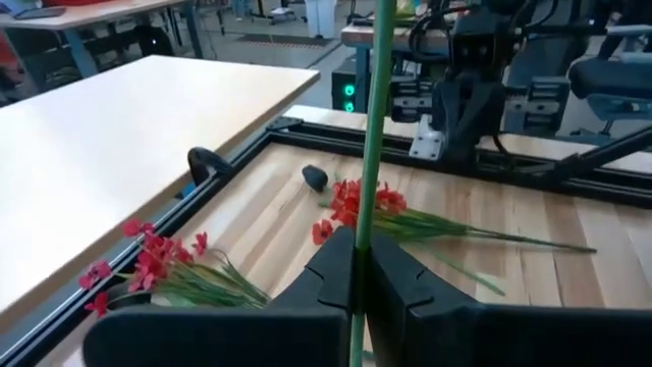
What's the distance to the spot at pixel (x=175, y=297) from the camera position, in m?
That's 0.376 m.
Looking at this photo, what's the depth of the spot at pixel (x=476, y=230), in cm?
Maybe 44.9 cm.
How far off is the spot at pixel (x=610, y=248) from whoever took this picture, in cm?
42.1 cm from the camera.
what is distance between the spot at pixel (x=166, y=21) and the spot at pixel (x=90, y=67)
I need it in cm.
Estimated: 111.6 cm.
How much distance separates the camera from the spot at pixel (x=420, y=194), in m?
Somewhere near 0.528 m.
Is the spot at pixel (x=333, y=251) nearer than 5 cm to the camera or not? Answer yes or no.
No
